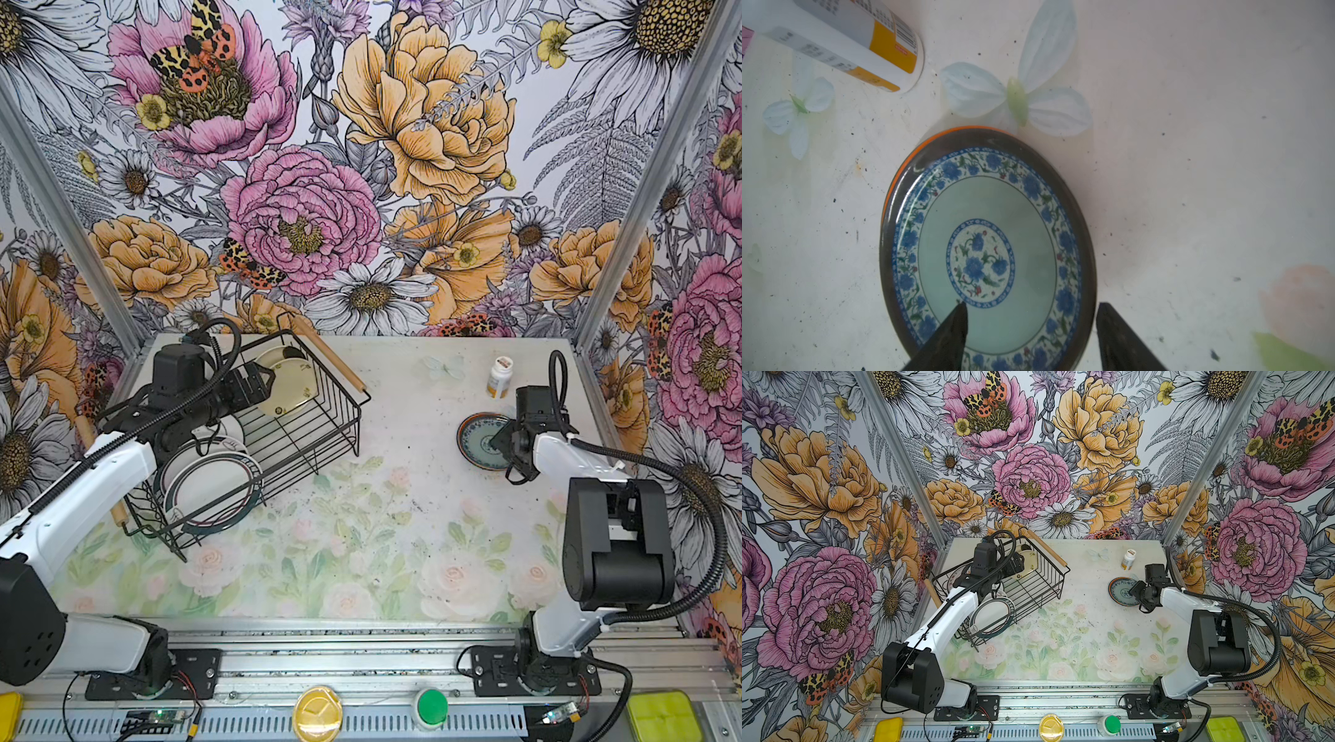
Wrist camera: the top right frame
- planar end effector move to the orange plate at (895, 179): 4 inches to the left, then 1 inch up
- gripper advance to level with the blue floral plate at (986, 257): 2 inches
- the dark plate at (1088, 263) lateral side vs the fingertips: Right
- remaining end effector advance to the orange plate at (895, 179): 3 inches
